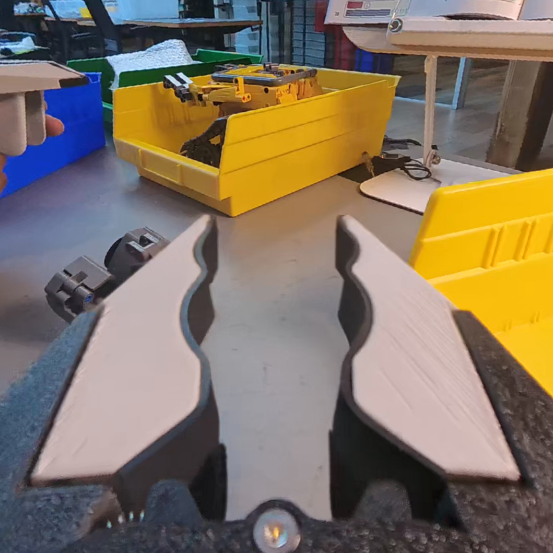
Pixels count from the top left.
The distance between the lens and the spot at pixel <241, 468> is 0.20 m.
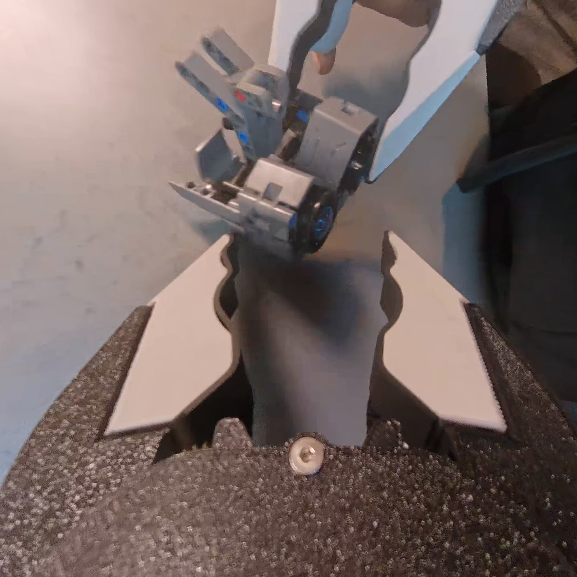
The distance between the lens and the spot at pixel <159, 150> is 0.15 m.
